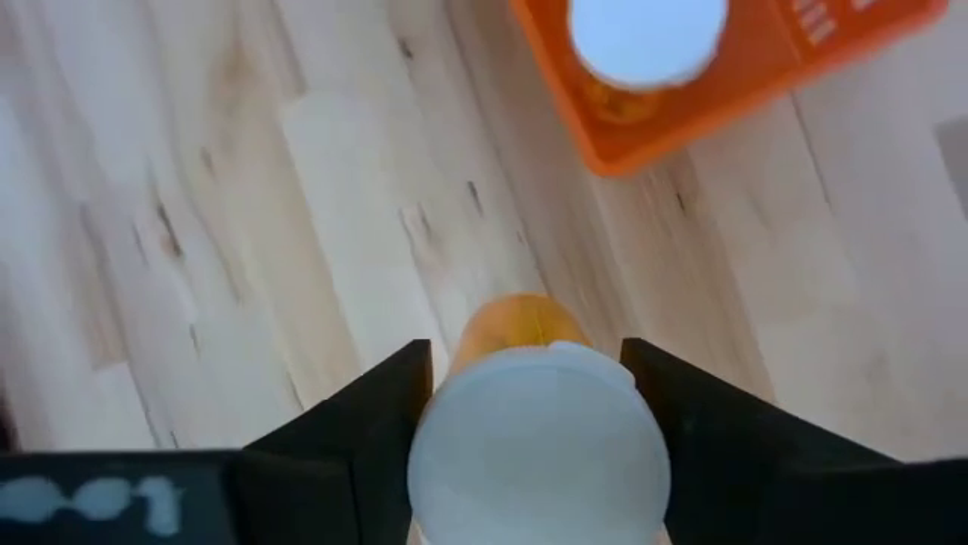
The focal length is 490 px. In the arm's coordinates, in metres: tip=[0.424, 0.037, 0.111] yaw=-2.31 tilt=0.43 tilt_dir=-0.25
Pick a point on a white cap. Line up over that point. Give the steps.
White cap: pixel (539, 454)
Spot straight below the gripper: (533, 363)
Gap right in the image ≈ 0.004 m
Gap up in the image ≈ -0.011 m
Image right, in the arm's axes = (cos(yaw), sin(yaw)) = (cos(-2.31), sin(-2.31)) = (-0.674, -0.739)
Image up, in the arm's axes = (-sin(yaw), cos(yaw)) = (0.739, -0.674)
Move = gap right * image right + gap up * image up = 0.004 * (-0.674, -0.739) + (-0.011) * (0.739, -0.674) = (-0.011, 0.004) m
Goal = tip + move = (0.424, 0.037) + (-0.011, 0.004) = (0.413, 0.041) m
Length of the move = sqrt((-0.011)^2 + 0.004^2) = 0.012 m
Lined up before the move (within 0.02 m)? 0.012 < 0.02, so yes
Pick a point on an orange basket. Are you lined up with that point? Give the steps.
Orange basket: pixel (791, 38)
Spot straight below the gripper: (533, 363)
Gap right in the image ≈ 0.093 m
Gap up in the image ≈ 0.119 m
Image right, in the arm's axes = (cos(yaw), sin(yaw)) = (cos(-2.31), sin(-2.31)) = (-0.674, -0.739)
Image up, in the arm's axes = (-sin(yaw), cos(yaw)) = (0.739, -0.674)
Move = gap right * image right + gap up * image up = 0.093 * (-0.674, -0.739) + 0.119 * (0.739, -0.674) = (0.025, -0.149) m
Goal = tip + move = (0.424, 0.037) + (0.025, -0.149) = (0.449, -0.112) m
Length of the move = sqrt(0.025^2 + (-0.149)^2) = 0.151 m
Lined up (within 0.02 m)? 0.151 >= 0.02, so no
